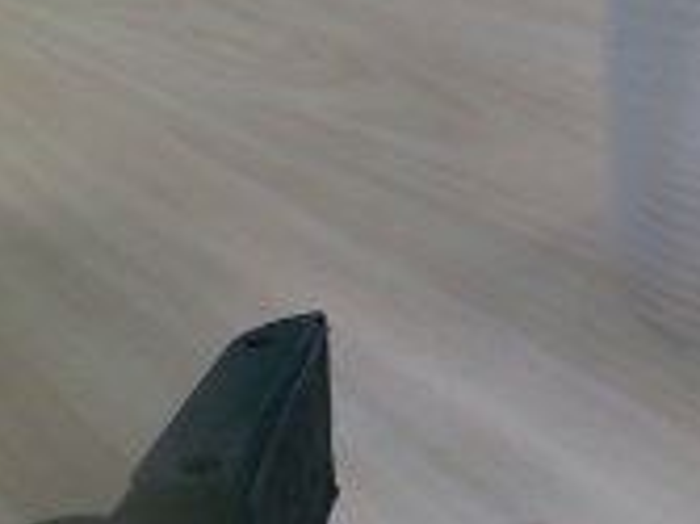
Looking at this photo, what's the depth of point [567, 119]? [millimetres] 276 mm
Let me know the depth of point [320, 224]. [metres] 0.258 m
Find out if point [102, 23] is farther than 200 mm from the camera yes
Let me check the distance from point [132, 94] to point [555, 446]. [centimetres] 22.6 cm
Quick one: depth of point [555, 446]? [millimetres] 180 mm
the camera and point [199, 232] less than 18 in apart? yes
